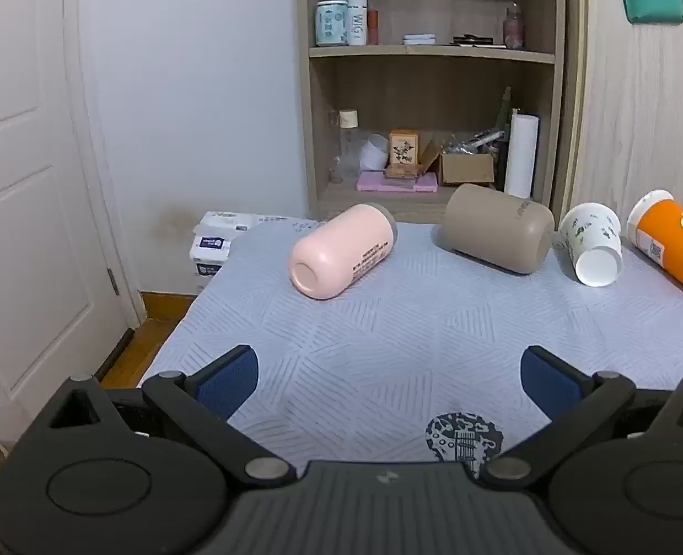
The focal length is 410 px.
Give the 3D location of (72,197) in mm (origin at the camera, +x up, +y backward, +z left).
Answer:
(242, -1120, 889)

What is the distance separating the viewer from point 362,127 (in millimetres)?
987

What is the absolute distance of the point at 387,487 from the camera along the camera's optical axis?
5.8 centimetres

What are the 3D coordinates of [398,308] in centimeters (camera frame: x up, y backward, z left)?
(-2.8, -36.6, -5.0)

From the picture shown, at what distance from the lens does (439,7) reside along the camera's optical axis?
2.646 feet

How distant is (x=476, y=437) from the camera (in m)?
0.238

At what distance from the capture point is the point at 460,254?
444 mm

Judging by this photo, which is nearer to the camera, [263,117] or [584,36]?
[584,36]

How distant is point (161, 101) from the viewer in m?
1.103

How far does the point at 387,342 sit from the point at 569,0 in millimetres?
681

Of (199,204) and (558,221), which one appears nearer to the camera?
(558,221)

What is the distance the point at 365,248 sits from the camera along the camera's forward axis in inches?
15.09

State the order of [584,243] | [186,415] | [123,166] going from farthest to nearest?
[123,166], [584,243], [186,415]

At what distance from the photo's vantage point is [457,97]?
913mm

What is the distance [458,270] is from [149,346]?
1.354 metres

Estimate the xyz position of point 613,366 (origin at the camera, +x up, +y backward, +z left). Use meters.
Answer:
(-0.076, -0.272, -0.215)

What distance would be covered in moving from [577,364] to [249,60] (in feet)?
3.563

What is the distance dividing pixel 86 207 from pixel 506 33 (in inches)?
53.63

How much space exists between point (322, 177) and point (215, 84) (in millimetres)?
520

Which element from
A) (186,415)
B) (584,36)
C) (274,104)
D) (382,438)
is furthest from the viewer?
(274,104)

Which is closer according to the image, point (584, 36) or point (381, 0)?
point (584, 36)

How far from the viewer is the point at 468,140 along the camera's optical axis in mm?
898

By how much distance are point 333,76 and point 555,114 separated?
0.510 m
